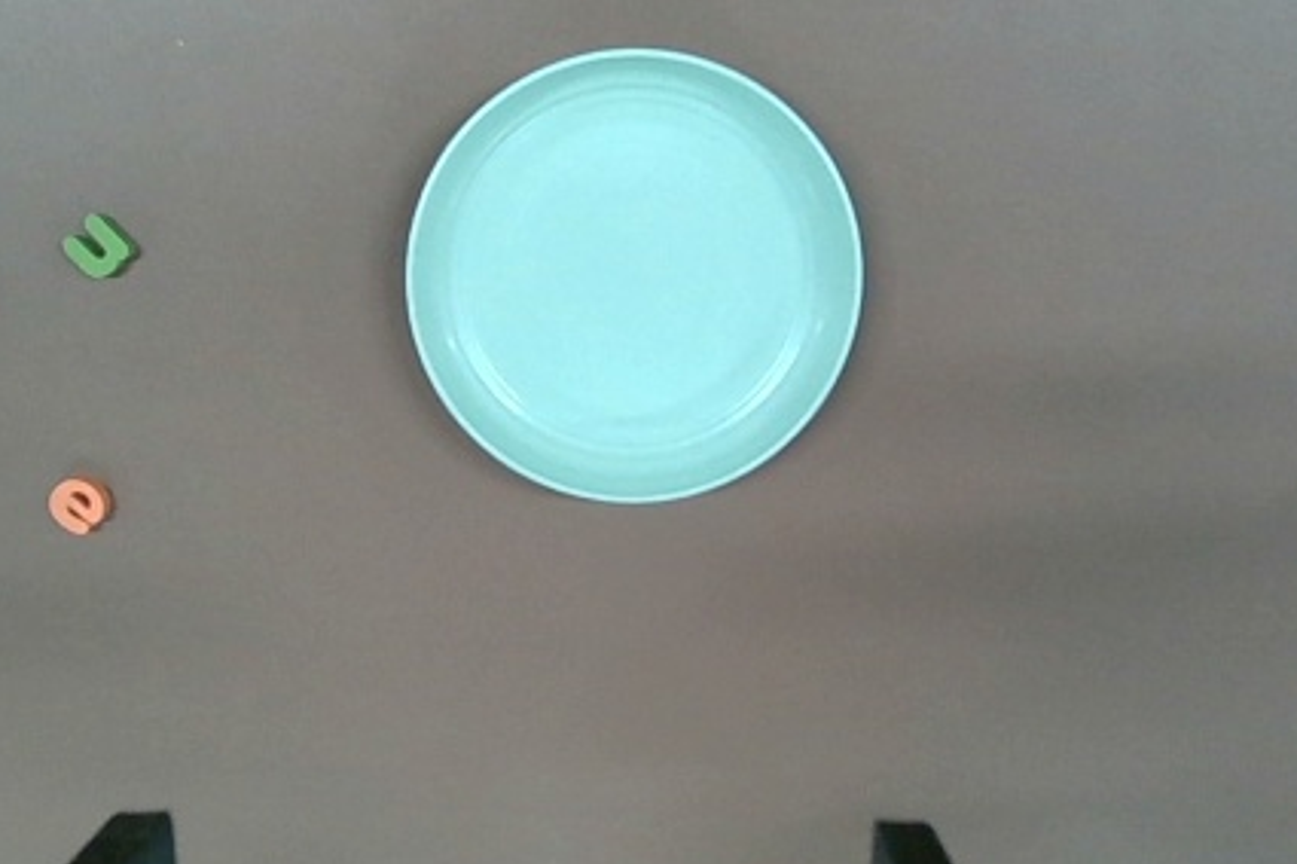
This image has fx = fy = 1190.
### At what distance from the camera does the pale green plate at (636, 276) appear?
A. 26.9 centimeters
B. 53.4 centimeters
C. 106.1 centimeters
B. 53.4 centimeters

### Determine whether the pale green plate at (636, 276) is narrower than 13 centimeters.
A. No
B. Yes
A. No

